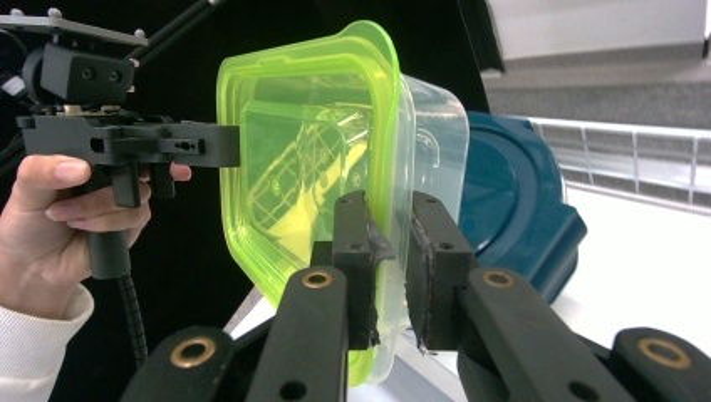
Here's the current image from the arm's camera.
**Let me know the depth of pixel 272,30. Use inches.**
43.1 in

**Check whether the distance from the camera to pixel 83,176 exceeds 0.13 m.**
Yes

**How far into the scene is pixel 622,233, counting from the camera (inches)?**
15.7 in

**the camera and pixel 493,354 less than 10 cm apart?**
Yes

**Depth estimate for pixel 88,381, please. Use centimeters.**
107.1 cm

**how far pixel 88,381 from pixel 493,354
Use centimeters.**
139.7 cm

